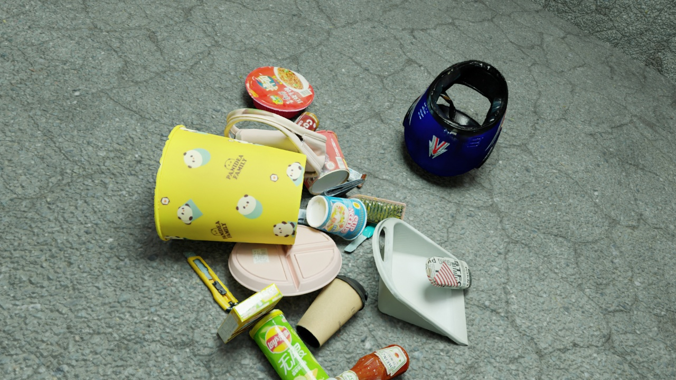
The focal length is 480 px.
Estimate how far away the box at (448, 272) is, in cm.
105.4
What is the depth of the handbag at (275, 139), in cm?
102.5
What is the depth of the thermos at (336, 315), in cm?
94.3
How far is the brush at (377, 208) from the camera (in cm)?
115.6
